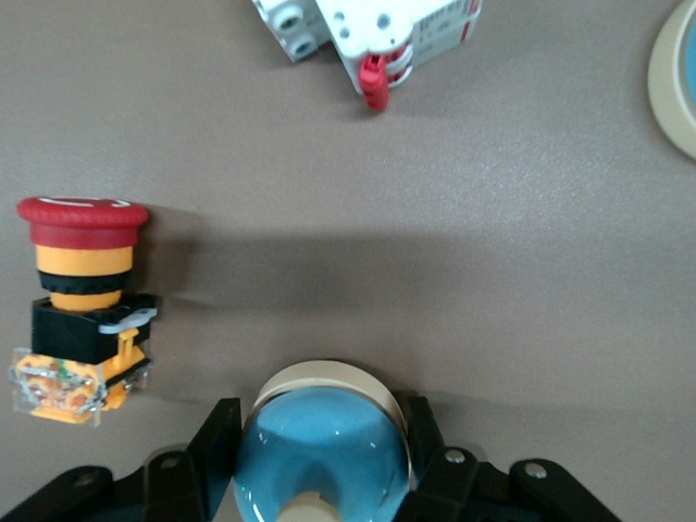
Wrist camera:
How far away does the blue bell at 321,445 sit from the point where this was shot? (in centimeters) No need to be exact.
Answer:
13cm
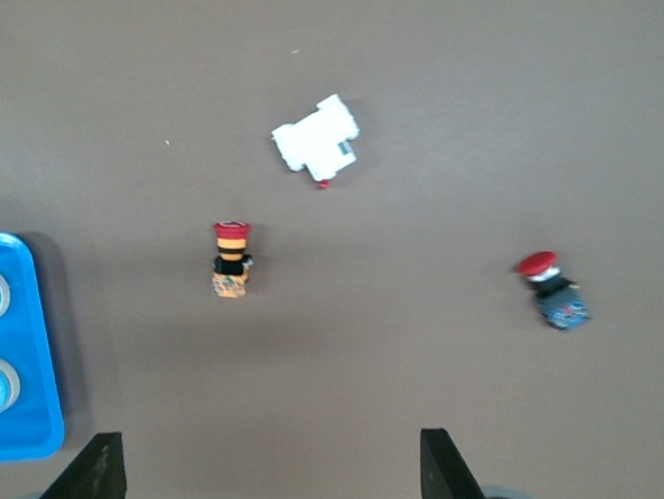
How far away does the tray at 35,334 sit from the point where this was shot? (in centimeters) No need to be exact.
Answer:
54cm
